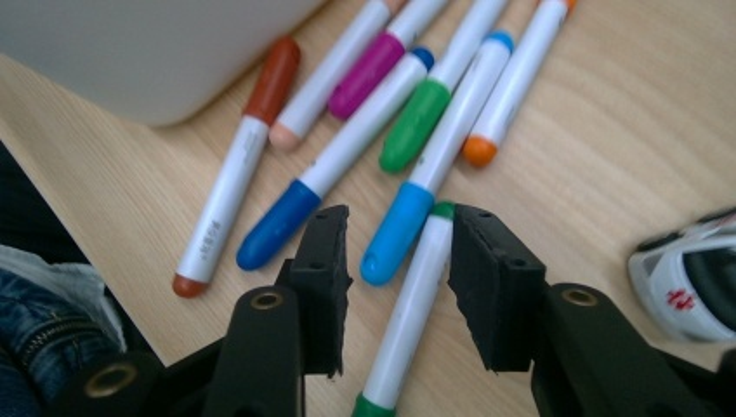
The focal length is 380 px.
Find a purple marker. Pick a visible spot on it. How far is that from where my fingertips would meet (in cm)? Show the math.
Where the fingertips would meet: at (397, 230), depth: about 11.2 cm
Purple marker: at (384, 52), depth: about 18.1 cm
Ahead = object depth - fingertip depth = 18.1 - 11.2 = 6.9 cm
Right of the fingertips: about -0.1 cm
Down from the fingertips: about -8.1 cm
Distance = sqrt(ahead^2 + right^2 + down^2) = sqrt(6.9^2 + (-0.1)^2 + (-8.1)^2) = 10.6 cm
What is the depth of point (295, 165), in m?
0.188
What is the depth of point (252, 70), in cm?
20.0
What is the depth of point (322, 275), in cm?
7.2
